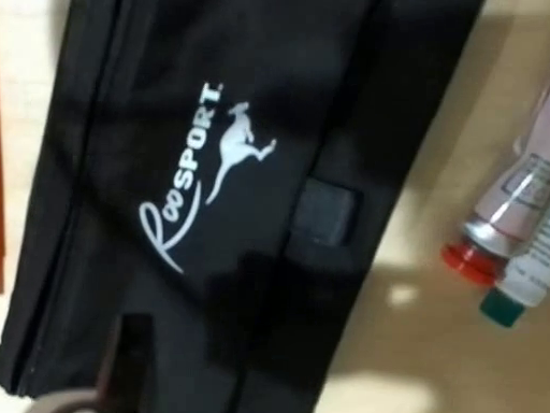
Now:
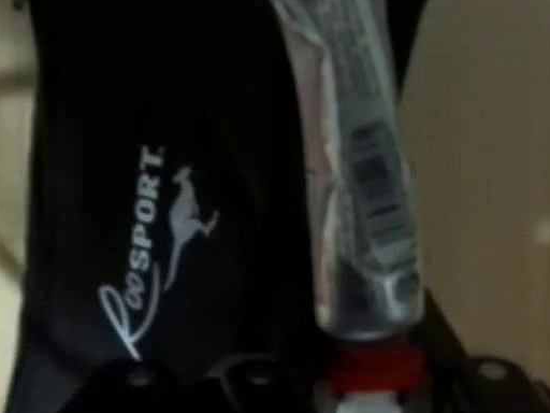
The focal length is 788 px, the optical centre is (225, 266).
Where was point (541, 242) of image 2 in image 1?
out of view
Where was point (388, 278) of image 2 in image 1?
moved
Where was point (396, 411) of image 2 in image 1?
moved
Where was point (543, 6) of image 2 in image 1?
out of view
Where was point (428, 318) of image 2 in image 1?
on the gripper
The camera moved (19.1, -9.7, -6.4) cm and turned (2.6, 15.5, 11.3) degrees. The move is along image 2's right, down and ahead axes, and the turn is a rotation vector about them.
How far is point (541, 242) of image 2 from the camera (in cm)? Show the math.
Match in image 1: out of view, so can't triangulate
Depth ≈ 27.3 cm
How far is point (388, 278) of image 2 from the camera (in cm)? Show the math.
Match in image 1: it moved, so can't triangulate
Depth ≈ 13.7 cm
